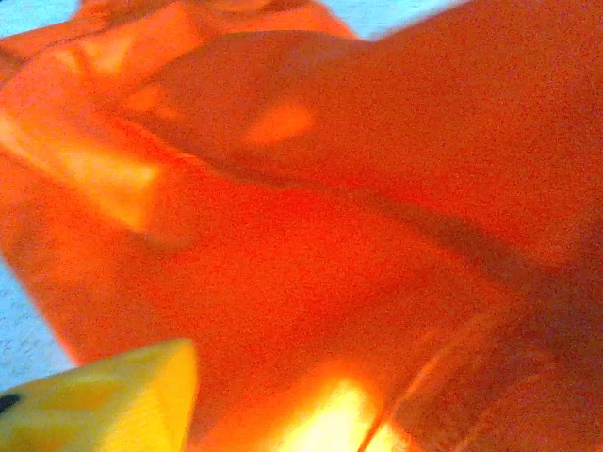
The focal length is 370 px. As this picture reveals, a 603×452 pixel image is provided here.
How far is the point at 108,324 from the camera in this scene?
0.673 ft

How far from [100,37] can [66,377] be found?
0.210 m

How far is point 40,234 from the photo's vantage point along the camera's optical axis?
0.809 ft

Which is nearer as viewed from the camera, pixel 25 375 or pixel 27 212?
pixel 25 375

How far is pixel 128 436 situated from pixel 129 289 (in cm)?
16.3

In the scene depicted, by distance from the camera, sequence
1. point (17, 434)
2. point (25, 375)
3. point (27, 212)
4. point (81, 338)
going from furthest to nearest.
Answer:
point (27, 212) → point (25, 375) → point (81, 338) → point (17, 434)

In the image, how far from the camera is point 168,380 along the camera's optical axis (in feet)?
0.240

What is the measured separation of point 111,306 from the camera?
0.207 m

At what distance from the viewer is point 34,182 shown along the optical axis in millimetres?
256

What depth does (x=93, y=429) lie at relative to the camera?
0.056 meters

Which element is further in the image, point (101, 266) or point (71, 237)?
point (71, 237)

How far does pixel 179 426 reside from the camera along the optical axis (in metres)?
0.079

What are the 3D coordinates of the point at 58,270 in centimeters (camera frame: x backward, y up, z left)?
(-23.5, -2.9, 15.7)

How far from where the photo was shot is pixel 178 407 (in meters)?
0.079

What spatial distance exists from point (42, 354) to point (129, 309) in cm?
8.6

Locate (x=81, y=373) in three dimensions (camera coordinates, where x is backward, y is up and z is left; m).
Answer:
(-0.073, -0.030, 0.044)

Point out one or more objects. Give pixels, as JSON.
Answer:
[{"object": "shirt", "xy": [358, 236]}]
